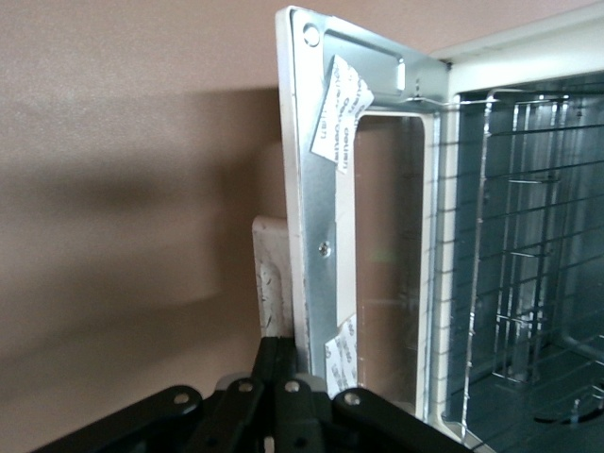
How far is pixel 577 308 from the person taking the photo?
373 mm

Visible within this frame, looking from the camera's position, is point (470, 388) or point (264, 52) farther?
point (470, 388)

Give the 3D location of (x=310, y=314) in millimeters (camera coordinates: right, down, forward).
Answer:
(1, 33, 136)

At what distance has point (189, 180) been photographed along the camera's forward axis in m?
0.215

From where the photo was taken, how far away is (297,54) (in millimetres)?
122

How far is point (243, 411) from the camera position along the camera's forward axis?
0.314 ft

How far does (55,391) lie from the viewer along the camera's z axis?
0.203m

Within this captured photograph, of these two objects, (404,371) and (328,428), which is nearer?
(328,428)

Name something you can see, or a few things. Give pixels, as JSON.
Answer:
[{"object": "wire rack", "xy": [514, 245]}]

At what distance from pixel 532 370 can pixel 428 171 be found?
0.793ft

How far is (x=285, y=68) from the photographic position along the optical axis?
0.400ft

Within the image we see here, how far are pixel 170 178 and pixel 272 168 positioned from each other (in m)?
0.064

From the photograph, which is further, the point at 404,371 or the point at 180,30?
the point at 404,371

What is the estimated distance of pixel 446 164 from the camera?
24.5 cm

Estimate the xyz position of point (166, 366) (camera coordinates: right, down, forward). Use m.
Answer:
(-0.089, 0.089, 0.230)

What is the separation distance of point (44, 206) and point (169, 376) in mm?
126

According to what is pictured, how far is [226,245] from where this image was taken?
0.766 ft

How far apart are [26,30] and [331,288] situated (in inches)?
7.25
